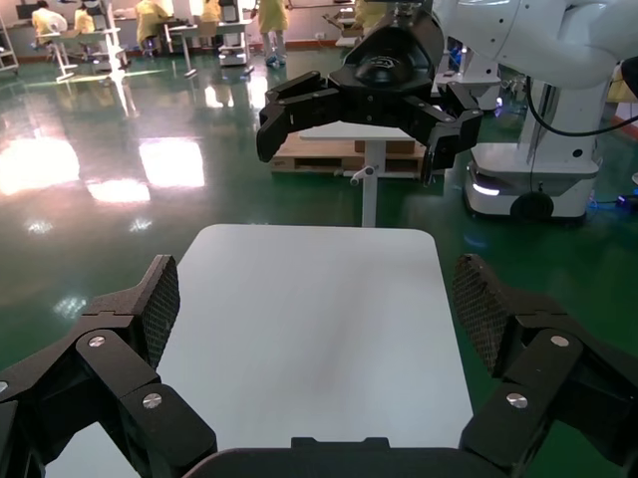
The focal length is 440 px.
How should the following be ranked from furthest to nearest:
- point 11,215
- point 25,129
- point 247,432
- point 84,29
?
point 84,29 → point 25,129 → point 11,215 → point 247,432

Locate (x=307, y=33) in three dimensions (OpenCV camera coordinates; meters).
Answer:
(-0.181, -2.994, 6.329)

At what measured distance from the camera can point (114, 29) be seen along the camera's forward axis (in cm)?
597.4

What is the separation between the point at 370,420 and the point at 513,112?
13.676 feet

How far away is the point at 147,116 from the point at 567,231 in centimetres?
402.9

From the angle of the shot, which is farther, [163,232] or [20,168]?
[20,168]

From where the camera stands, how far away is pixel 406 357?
2.474 ft

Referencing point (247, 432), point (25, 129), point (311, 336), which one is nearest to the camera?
point (247, 432)

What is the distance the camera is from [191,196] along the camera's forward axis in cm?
308.0

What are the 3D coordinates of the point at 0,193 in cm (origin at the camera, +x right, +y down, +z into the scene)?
(-239.2, -34.3, 304.2)

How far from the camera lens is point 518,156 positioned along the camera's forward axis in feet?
7.82

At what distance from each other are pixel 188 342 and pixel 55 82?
251.32 inches

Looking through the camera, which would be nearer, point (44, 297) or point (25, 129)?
point (44, 297)

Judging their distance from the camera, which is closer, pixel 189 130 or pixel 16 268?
pixel 16 268

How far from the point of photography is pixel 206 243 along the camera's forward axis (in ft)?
3.28

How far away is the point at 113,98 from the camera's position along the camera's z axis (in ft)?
16.57

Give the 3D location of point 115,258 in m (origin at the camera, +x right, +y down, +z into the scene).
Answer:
(-1.191, 0.113, 2.430)

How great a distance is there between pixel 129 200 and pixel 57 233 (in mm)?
539

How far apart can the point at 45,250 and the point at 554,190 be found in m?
2.86

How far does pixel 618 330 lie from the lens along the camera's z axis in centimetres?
179.2

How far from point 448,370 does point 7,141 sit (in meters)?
4.59

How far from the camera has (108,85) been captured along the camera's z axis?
5544 millimetres

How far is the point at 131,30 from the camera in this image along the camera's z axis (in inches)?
248.06
